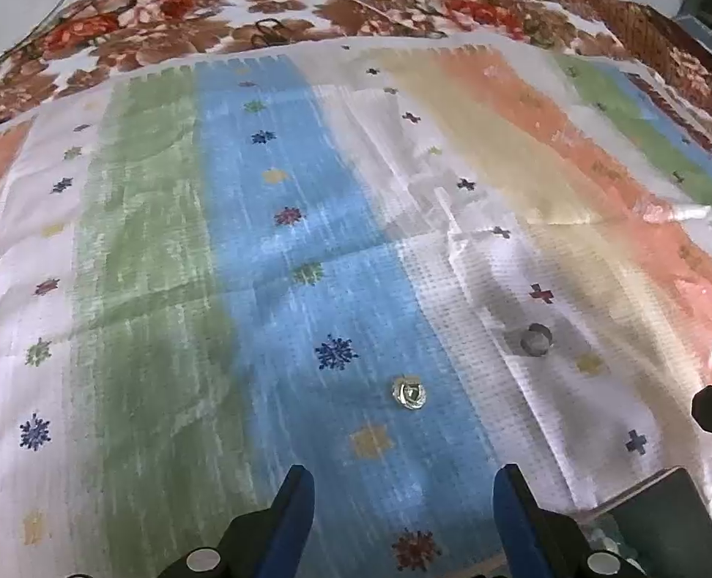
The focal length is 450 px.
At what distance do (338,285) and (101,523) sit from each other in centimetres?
19.2

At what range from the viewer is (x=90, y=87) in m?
0.479

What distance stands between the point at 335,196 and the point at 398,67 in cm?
28.0

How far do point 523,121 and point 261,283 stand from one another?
0.354 metres

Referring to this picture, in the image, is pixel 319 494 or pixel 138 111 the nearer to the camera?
pixel 319 494

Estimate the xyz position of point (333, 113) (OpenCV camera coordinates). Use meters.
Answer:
(-0.024, -0.172, 0.416)

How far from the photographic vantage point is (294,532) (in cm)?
9.5

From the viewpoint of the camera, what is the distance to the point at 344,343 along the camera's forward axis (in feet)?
0.826

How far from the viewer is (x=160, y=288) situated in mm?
273

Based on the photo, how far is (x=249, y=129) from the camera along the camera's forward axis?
1.286 feet

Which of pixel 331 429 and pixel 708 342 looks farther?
pixel 708 342

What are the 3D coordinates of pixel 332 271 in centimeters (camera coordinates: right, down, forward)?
(-1.5, -1.2, 28.5)

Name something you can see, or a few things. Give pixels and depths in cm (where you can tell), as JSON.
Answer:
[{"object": "silver ring", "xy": [535, 340]}, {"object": "gold-toned ring", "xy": [408, 391]}, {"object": "striped cloth", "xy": [139, 295], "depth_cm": 26.9}]

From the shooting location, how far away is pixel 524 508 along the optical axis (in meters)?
0.086

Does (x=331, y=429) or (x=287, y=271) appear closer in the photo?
(x=331, y=429)

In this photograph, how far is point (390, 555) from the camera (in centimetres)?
17.7

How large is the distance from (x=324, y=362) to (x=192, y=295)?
97 mm

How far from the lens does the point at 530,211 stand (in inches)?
13.15
